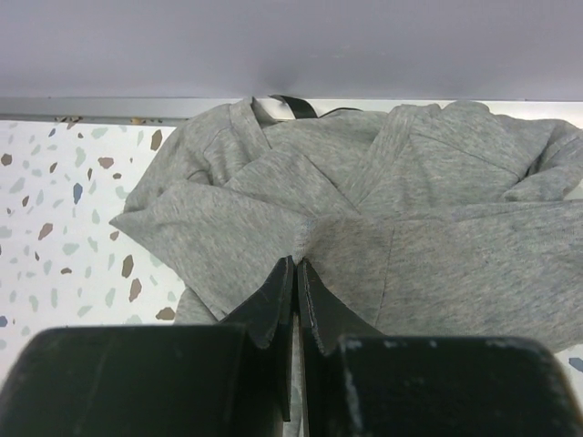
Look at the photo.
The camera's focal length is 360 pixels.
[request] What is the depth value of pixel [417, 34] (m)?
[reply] around 0.210 m
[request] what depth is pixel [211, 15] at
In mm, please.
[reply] around 225 mm
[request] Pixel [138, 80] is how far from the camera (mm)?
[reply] around 335 mm
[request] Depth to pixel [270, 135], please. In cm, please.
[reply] around 28.5 cm
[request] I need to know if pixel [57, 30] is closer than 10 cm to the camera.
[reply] no
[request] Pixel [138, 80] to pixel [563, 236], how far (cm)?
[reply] around 35.8 cm
